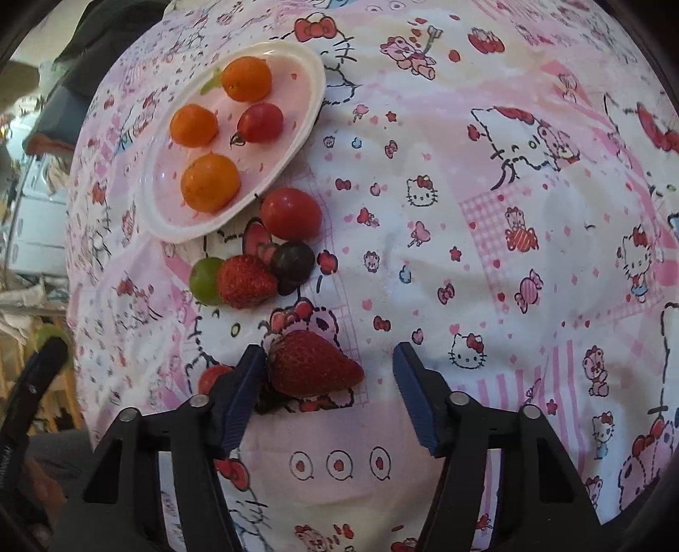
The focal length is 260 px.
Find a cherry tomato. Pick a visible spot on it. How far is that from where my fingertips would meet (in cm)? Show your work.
Where the fingertips would meet: pixel (330, 354), depth ~ 12.9 cm
Cherry tomato: pixel (291, 213), depth ~ 13.1 cm
Forward = object depth - fingertip depth = 13.1 - 12.9 = 0.2 cm
Right of the fingertips ~ -2.0 cm
Down from the fingertips ~ -7.2 cm
Straight-line distance = sqrt(forward**2 + right**2 + down**2) = sqrt(0.2**2 + (-2.0)**2 + (-7.2)**2) = 7.5 cm
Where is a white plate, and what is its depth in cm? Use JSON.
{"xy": [298, 73], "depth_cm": 15.8}
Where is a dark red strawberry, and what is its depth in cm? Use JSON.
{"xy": [305, 364], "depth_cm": 10.9}
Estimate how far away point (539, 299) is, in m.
0.087
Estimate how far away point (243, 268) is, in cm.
13.5
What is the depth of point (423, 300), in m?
0.114
